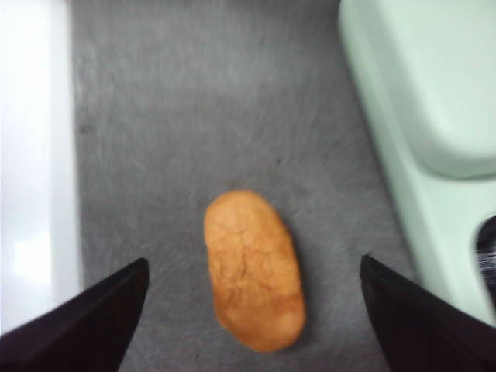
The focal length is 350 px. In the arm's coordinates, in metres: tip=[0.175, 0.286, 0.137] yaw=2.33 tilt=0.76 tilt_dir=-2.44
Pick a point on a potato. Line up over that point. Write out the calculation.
Potato: pixel (253, 287)
Spot straight below the gripper: (246, 288)
Error right in the picture: about 0.003 m
Error up in the picture: about 0.000 m
Picture right, in the arm's axes = (cos(yaw), sin(yaw)) = (cos(2.33), sin(2.33)) = (-0.688, 0.725)
Picture up, in the arm's axes = (-sin(yaw), cos(yaw)) = (-0.725, -0.688)
Move = error right * picture right + error up * picture up = 0.003 * (-0.688, 0.725) + 0.000 * (-0.725, -0.688) = (-0.002, 0.002) m
Target = tip + move = (0.175, 0.286) + (-0.002, 0.002) = (0.173, 0.288) m
Length of the move = sqrt((-0.002)^2 + 0.002^2) = 0.003 m
Lined up already (within 0.02 m)? 0.003 < 0.02, so yes
